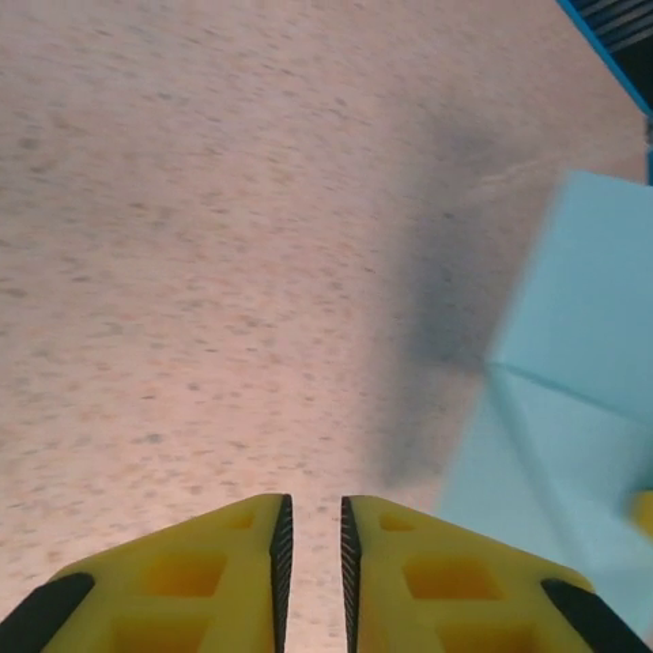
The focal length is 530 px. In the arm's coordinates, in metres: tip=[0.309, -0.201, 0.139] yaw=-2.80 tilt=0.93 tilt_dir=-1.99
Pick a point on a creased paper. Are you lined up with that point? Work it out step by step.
Creased paper: pixel (608, 395)
Going straight down, the gripper lands at: (73, 461)
Error right in the picture ≈ 0.178 m
Error up in the picture ≈ 0.025 m
Picture right, in the arm's axes = (cos(yaw), sin(yaw)) = (cos(-2.80), sin(-2.80)) = (-0.942, -0.335)
Picture up, in the arm's axes = (-sin(yaw), cos(yaw)) = (0.335, -0.942)
Move = error right × picture right + error up × picture up = 0.178 × (-0.942, -0.335) + 0.025 × (0.335, -0.942) = (-0.159, -0.083) m
New position = tip + move = (0.309, -0.201) + (-0.159, -0.083) = (0.150, -0.284) m
Length of the move = √((-0.159)² + (-0.083)²) = 0.179 m
Lined up (within 0.02 m)? 0.179 ≥ 0.02, so no
